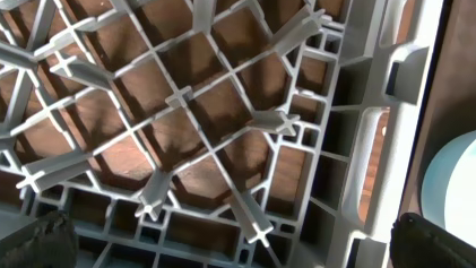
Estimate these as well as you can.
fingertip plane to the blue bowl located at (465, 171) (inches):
4.2
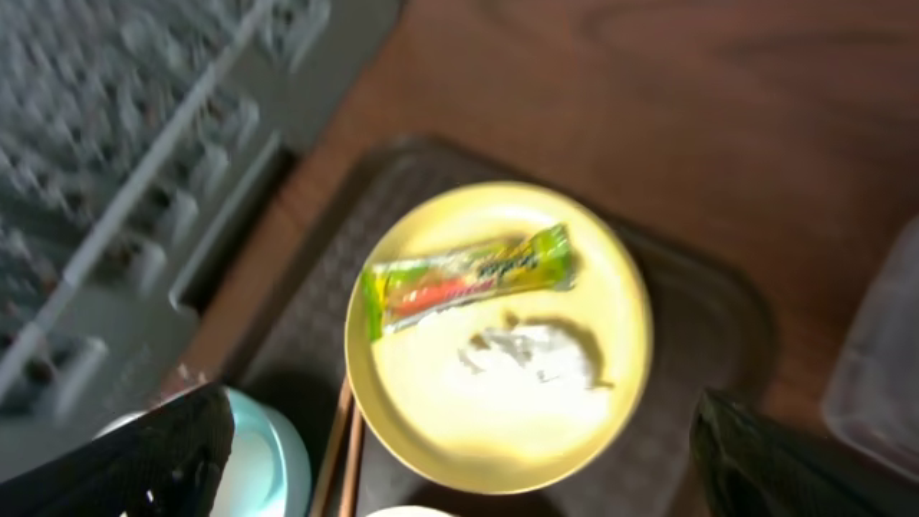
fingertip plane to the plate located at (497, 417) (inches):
5.6
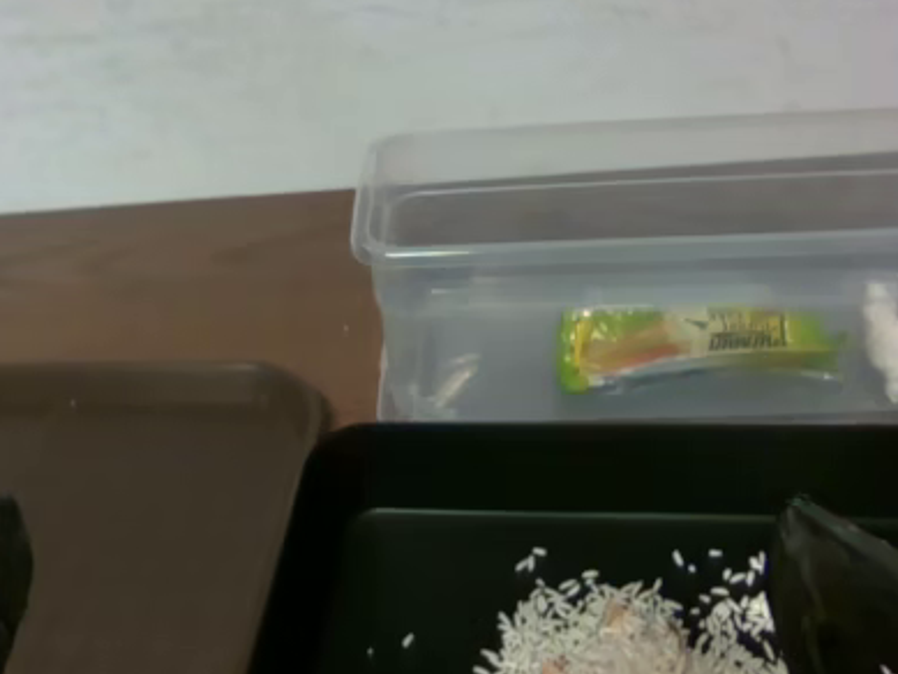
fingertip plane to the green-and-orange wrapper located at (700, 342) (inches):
9.2
